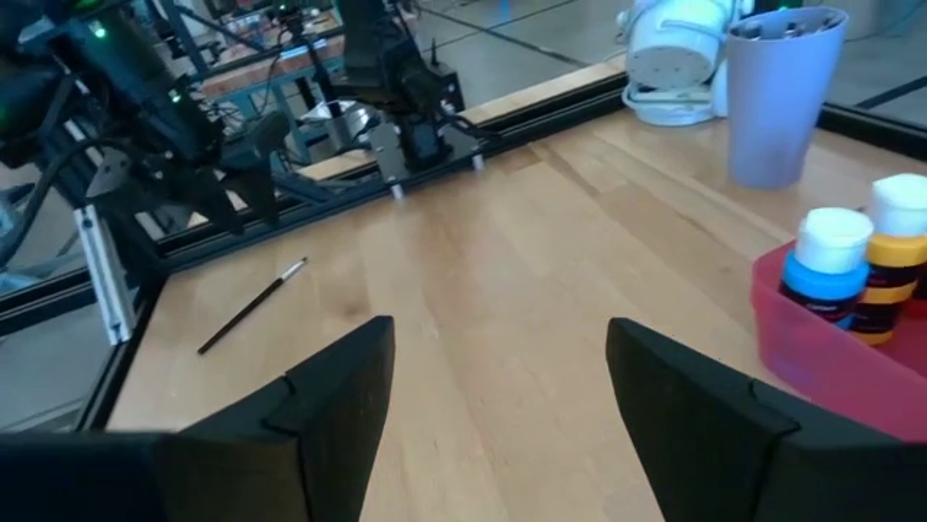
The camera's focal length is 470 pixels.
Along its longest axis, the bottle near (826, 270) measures 5.2 cm.
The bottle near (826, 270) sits 22.5 cm from the camera.
